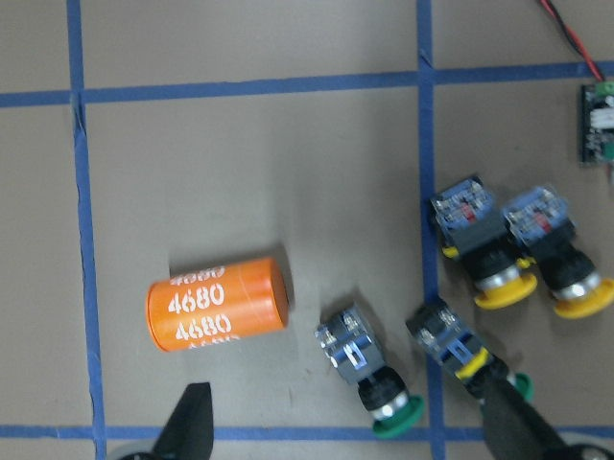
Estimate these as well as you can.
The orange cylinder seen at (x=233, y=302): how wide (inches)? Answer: 1.8
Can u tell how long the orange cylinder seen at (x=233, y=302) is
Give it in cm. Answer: 8.4
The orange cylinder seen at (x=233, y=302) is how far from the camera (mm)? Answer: 259
